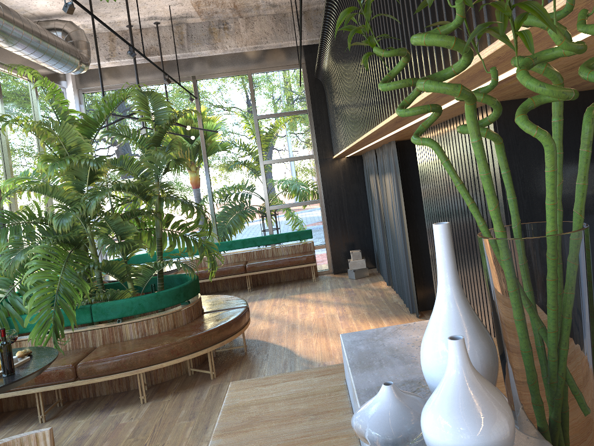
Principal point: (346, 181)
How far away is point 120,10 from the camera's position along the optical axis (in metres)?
7.28

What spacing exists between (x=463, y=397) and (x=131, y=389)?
481cm

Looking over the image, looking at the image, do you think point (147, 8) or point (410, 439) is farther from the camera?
point (147, 8)

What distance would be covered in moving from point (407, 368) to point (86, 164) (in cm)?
470

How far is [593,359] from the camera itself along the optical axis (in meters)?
0.92

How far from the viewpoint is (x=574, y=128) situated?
10.1 ft

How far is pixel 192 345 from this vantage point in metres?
4.59

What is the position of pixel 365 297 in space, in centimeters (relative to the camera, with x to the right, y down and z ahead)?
(27, 160, 715)

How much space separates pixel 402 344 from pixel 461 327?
0.56 meters

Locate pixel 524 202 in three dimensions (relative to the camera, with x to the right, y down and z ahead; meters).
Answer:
(1.05, 0.13, 3.05)

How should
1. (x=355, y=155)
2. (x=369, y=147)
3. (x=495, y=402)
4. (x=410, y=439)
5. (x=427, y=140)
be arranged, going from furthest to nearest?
1. (x=355, y=155)
2. (x=369, y=147)
3. (x=427, y=140)
4. (x=410, y=439)
5. (x=495, y=402)

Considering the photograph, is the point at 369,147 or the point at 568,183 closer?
the point at 568,183

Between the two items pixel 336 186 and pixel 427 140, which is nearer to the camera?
pixel 427 140

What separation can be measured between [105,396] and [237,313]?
4.47ft

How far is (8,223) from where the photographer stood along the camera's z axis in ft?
16.5

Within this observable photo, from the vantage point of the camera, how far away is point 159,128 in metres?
5.47

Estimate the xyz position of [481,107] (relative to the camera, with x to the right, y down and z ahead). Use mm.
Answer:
(839, -458, 3190)

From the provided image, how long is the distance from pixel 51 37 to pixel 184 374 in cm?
411

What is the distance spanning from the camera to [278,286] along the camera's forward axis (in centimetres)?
869

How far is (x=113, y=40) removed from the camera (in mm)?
8118

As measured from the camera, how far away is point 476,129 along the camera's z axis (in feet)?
3.07

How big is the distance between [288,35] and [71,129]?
4.08 meters

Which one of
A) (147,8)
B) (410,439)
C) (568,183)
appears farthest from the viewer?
(147,8)
